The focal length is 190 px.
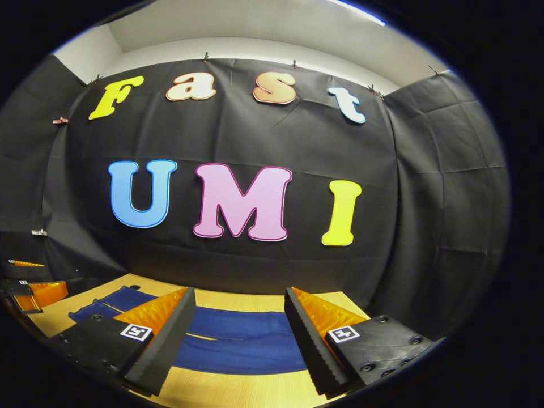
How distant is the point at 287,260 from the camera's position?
70.6cm

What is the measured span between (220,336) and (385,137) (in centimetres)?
126.6

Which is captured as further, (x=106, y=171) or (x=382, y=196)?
(x=382, y=196)

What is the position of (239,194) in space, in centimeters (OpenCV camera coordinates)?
(-11.4, -4.0, 63.2)

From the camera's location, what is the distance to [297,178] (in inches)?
27.06

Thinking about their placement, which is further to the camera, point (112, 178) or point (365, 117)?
point (365, 117)

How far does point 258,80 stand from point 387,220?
1.02 m

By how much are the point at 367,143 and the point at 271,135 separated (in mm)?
508

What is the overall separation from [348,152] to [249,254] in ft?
2.17

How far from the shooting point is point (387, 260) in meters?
0.84

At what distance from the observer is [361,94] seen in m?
0.82

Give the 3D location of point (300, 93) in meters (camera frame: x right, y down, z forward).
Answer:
(0.168, -0.606, 0.725)

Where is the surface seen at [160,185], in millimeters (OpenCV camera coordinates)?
(-408, -84, 577)

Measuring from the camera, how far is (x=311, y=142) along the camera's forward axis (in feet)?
2.33

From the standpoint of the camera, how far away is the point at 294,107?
0.71m

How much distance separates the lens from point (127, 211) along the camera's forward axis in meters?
0.55

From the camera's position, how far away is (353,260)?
78.5 centimetres

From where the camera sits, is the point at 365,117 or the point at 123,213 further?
the point at 365,117

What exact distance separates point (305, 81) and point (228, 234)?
93.0cm

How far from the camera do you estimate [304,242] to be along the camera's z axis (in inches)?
28.01

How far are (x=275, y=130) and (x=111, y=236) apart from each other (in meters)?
0.87
